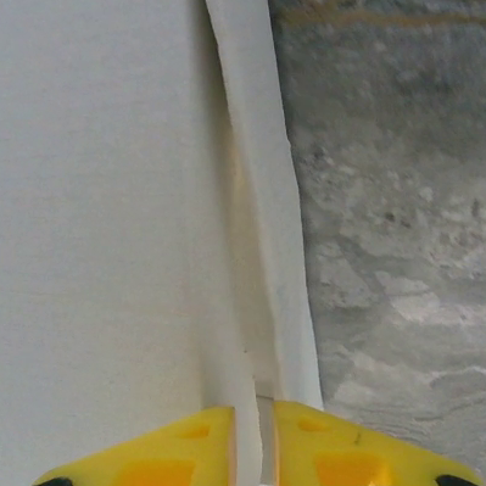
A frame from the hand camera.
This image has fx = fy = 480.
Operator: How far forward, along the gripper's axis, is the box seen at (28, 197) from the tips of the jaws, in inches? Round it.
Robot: Approximately 2 inches.
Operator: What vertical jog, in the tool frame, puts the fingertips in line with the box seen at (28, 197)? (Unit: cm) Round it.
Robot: Go 3 centimeters up.
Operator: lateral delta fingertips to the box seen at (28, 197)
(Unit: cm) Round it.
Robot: Approximately 6 centimeters left.
